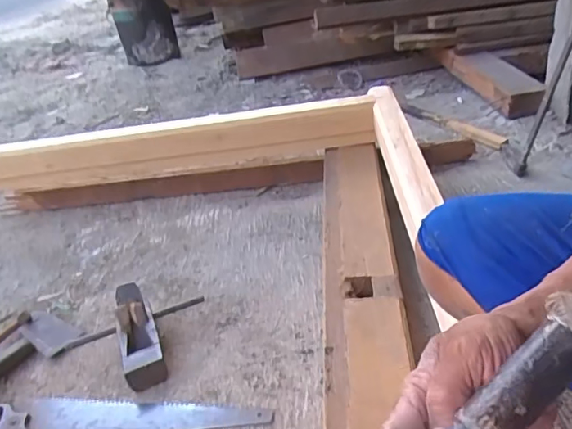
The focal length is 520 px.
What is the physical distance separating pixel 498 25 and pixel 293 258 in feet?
4.434

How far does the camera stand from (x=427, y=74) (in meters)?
2.071

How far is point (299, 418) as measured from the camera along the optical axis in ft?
2.340

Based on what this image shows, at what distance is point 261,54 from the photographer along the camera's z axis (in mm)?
2089

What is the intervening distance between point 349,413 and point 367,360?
87 mm

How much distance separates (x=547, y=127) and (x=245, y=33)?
1217mm

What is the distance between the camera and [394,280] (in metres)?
0.841

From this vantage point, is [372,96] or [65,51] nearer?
[372,96]

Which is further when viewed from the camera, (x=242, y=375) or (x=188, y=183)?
(x=188, y=183)

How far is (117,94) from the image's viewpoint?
6.672 ft

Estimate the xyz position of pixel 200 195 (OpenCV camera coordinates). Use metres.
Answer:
(-0.218, -0.049, 1.335)

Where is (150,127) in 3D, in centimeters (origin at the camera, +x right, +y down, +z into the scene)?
(-31.9, -20.4, 122.1)

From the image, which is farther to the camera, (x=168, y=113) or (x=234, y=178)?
(x=168, y=113)

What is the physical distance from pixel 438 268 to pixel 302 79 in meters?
1.639

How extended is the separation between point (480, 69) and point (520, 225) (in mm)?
1318

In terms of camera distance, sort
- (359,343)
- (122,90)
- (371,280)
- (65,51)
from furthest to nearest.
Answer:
1. (65,51)
2. (122,90)
3. (371,280)
4. (359,343)

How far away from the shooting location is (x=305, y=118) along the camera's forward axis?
1207mm

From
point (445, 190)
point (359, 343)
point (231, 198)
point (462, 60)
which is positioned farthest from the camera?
point (462, 60)

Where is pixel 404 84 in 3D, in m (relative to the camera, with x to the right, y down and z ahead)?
(0.462, -0.505, 2.028)

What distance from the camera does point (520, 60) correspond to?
1.857 metres

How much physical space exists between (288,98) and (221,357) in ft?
4.491

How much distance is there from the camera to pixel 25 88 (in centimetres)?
215.5

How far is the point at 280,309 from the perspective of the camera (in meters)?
0.916
